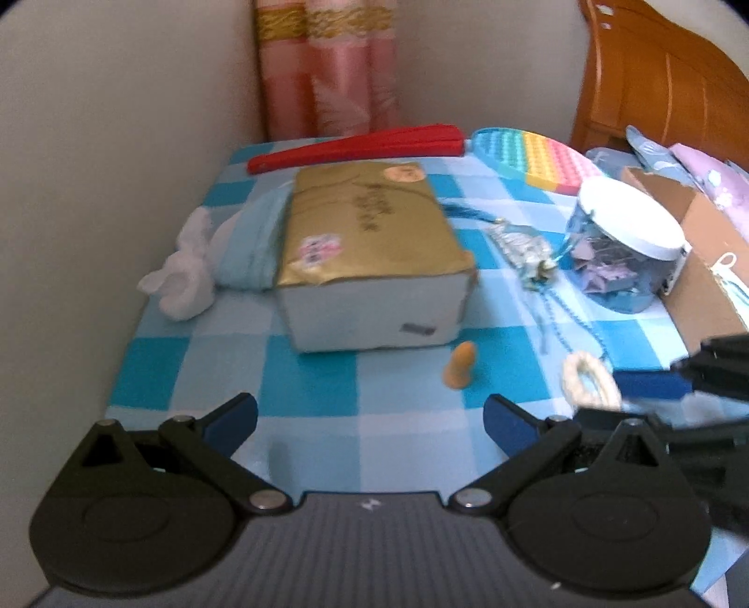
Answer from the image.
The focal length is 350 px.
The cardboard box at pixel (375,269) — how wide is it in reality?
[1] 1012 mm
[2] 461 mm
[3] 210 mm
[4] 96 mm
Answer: 4
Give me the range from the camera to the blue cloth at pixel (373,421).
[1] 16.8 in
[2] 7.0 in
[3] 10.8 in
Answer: 2
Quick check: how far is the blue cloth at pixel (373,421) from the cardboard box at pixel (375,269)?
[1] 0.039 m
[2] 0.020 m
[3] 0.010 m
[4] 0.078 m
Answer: 4
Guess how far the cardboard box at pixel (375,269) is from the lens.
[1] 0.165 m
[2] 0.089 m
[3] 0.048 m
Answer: 1
